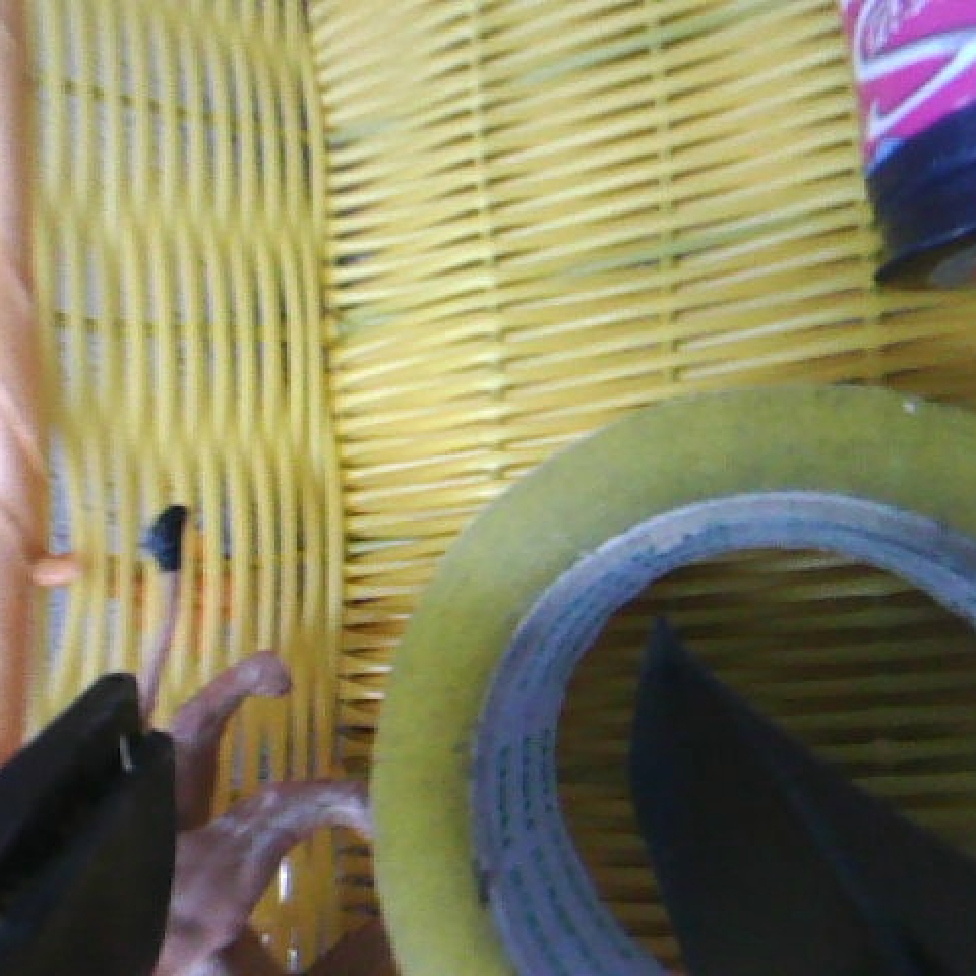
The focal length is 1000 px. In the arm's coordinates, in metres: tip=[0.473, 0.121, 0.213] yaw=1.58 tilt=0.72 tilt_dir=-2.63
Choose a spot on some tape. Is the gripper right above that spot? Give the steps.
Tape: pixel (442, 672)
Where the gripper would land: (477, 735)
Gap right in the image ≈ -0.004 m
Gap up in the image ≈ 0.009 m
Image right, in the arm's axes = (cos(yaw), sin(yaw)) = (cos(1.58), sin(1.58)) = (-0.009, 1.000)
Image up, in the arm's axes = (-sin(yaw), cos(yaw)) = (-1.000, -0.009)
Move = gap right · image right + gap up · image up = -0.004 · (-0.009, 1.000) + 0.009 · (-1.000, -0.009) = (-0.009, -0.004) m
New position = tip + move = (0.473, 0.121) + (-0.009, -0.004) = (0.464, 0.117) m
Length of the move = √((-0.009)² + (-0.004)²) = 0.010 m
Lined up (within 0.02 m)? 0.010 < 0.02, so yes
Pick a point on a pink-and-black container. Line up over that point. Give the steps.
Pink-and-black container: pixel (950, 123)
Where the gripper would land: (477, 735)
Gap right in the image ≈ 0.071 m
Gap up in the image ≈ 0.081 m
Image right, in the arm's axes = (cos(yaw), sin(yaw)) = (cos(1.58), sin(1.58)) = (-0.009, 1.000)
Image up, in the arm's axes = (-sin(yaw), cos(yaw)) = (-1.000, -0.009)
Move = gap right · image right + gap up · image up = 0.071 · (-0.009, 1.000) + 0.081 · (-1.000, -0.009) = (-0.082, 0.070) m
New position = tip + move = (0.473, 0.121) + (-0.082, 0.070) = (0.391, 0.191) m
Length of the move = √((-0.082)² + 0.070²) = 0.108 m
Lined up to begin with (within 0.02 m)? 0.108 ≥ 0.02, so no
